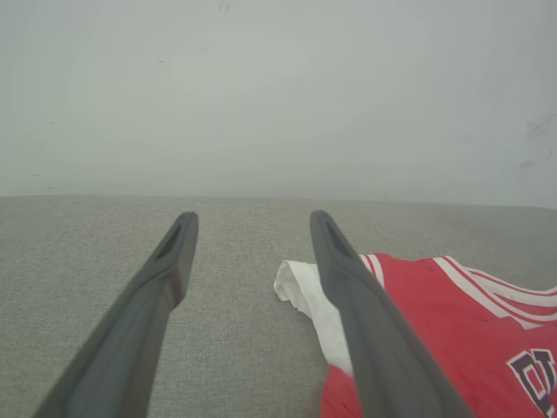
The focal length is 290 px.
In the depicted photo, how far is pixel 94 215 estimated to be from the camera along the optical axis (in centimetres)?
34.0

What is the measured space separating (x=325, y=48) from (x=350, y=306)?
0.529m

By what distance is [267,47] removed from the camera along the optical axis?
48.0 centimetres

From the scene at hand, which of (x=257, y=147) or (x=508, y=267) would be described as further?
(x=257, y=147)

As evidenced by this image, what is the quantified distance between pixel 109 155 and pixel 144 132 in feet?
0.291

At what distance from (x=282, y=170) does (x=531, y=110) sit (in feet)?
1.889

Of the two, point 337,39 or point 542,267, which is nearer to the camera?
point 542,267

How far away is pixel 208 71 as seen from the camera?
48.4cm

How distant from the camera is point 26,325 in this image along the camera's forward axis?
204 millimetres

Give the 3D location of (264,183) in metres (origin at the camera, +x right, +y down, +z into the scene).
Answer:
(-0.032, -0.056, 0.618)

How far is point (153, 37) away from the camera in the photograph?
1.455ft

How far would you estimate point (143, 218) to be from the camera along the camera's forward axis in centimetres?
34.6

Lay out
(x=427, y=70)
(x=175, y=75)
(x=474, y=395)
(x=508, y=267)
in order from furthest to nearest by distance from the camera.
1. (x=427, y=70)
2. (x=175, y=75)
3. (x=508, y=267)
4. (x=474, y=395)

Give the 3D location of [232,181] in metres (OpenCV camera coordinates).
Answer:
(-0.099, -0.060, 0.603)

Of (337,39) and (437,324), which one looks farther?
(337,39)

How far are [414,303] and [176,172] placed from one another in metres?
0.486

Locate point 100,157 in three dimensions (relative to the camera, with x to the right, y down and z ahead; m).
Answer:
(-0.350, -0.101, 0.533)

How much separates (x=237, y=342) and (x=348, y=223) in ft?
0.742

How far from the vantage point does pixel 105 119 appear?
0.499m

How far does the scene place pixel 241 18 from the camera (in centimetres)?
45.1

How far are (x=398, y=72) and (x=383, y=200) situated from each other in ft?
0.941

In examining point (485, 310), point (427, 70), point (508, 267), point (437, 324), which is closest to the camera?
point (437, 324)

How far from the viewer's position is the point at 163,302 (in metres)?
0.072
